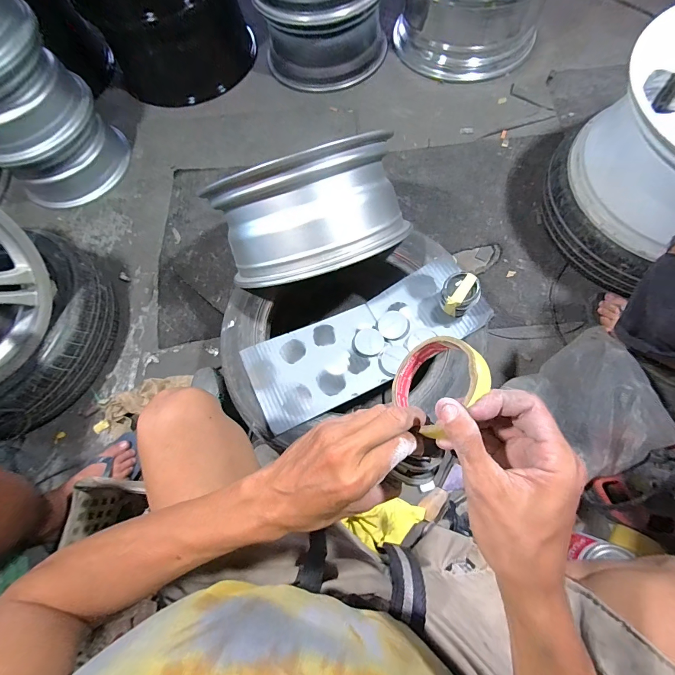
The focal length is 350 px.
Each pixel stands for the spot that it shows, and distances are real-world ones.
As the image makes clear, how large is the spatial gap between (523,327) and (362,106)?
33.32 inches

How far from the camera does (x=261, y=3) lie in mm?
1042

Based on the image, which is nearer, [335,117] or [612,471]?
[612,471]

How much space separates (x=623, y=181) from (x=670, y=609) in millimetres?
719

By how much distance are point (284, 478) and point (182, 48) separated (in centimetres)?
147.8

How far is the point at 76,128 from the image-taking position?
1.009 meters

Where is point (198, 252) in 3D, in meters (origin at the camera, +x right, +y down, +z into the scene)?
(-0.398, -0.242, 0.993)

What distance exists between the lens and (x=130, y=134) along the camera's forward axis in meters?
1.183

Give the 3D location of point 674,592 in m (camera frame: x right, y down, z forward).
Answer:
(0.328, 0.249, 0.338)

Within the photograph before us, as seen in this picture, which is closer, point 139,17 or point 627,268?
point 627,268

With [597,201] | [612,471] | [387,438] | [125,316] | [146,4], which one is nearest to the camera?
[387,438]

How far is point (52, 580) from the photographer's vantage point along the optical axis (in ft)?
0.951

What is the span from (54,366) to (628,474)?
3.883 feet

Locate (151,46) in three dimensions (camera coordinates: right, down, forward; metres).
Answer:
(-0.611, -0.956, 1.139)

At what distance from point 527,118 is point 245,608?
1315 mm

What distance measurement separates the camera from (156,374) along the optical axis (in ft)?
2.892

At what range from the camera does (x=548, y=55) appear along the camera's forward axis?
3.579 ft

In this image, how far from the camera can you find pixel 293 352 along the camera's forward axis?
687 millimetres

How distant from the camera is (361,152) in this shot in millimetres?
599

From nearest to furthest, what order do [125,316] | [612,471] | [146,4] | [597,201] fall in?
[612,471] < [597,201] < [125,316] < [146,4]

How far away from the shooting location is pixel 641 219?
68.9 centimetres

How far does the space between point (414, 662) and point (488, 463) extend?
0.610 ft

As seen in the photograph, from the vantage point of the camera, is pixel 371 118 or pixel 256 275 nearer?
pixel 256 275
